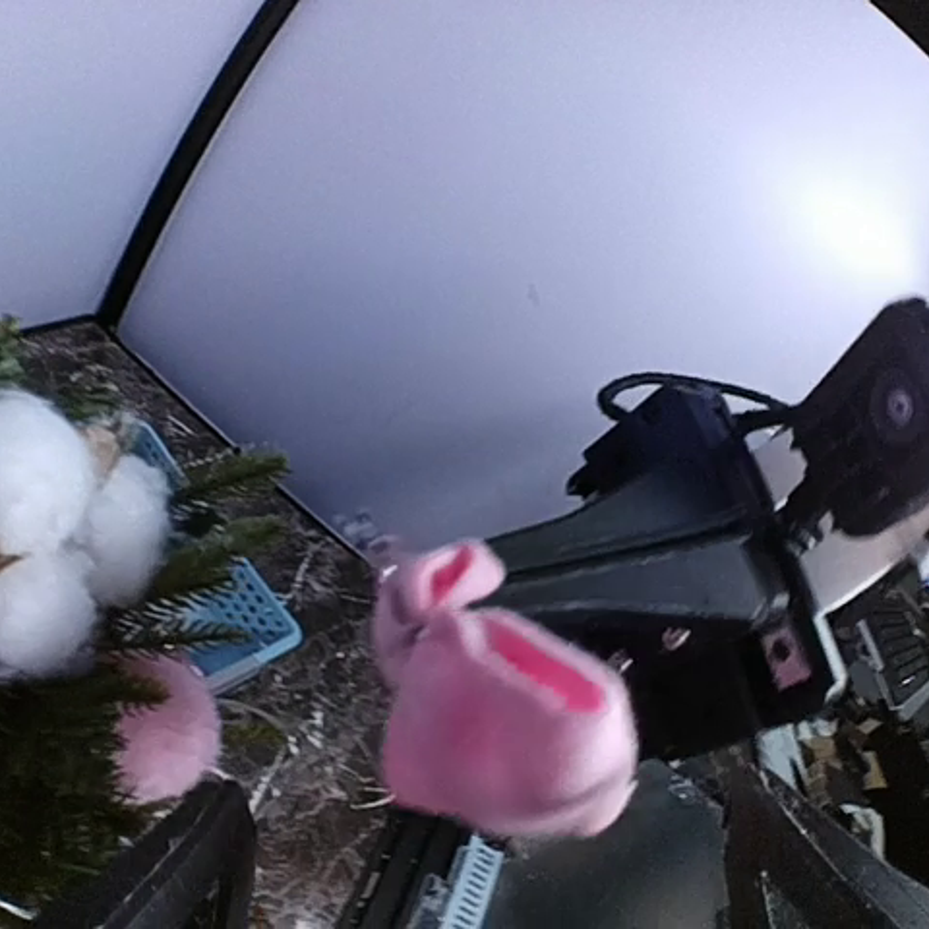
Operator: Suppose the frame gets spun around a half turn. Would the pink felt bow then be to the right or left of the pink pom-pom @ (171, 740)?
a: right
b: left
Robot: b
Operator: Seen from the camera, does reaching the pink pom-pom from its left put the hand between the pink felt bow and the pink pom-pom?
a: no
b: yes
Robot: a
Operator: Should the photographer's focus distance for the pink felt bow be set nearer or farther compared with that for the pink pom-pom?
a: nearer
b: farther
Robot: a
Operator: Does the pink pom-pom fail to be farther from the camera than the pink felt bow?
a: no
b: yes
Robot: a
